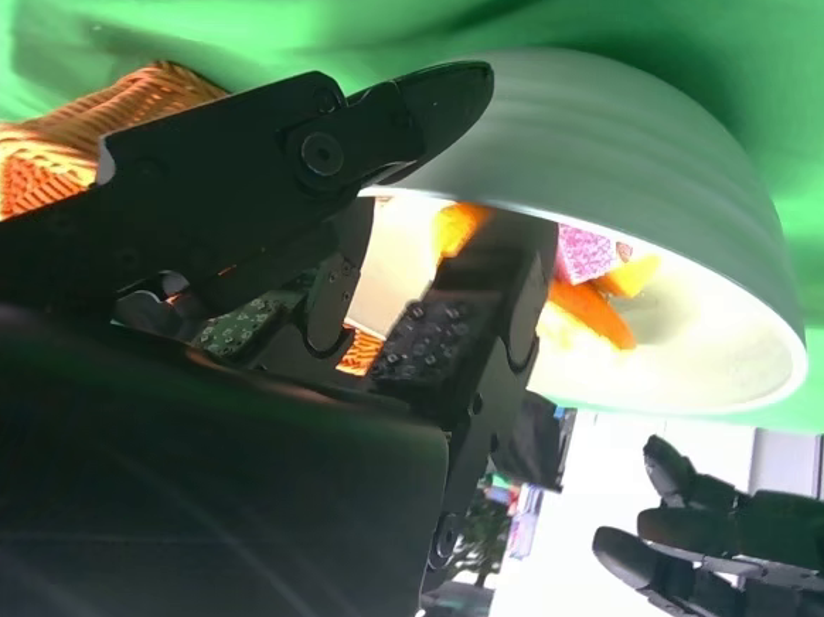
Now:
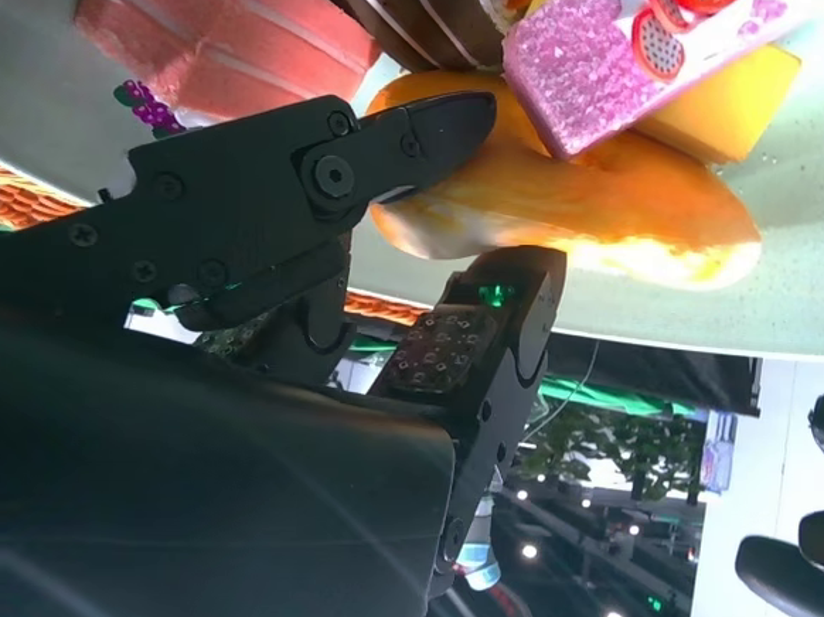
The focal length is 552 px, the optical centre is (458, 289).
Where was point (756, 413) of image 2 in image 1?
[559, 489]
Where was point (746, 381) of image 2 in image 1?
[555, 461]
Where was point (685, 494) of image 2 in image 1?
[475, 576]
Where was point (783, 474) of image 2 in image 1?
[565, 556]
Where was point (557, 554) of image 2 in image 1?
out of view
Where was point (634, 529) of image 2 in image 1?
[420, 613]
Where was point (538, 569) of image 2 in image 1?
out of view
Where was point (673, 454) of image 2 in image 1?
[469, 536]
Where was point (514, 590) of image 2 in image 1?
out of view
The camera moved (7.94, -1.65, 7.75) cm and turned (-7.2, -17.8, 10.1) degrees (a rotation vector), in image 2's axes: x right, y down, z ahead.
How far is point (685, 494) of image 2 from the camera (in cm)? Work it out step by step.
Match in image 1: (475, 576)
Lens distortion: small
Corrected for the turn = (475, 576) rotated by (7.2, 17.8, -10.1) degrees = (694, 487)
Parallax in x = 694 - 685 = 9 px, too small to triangulate
Depth by eye ≈ 392.3 cm
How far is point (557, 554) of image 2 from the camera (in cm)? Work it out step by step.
Match in image 1: out of view, so can't triangulate
Depth by eye ≈ 496.2 cm
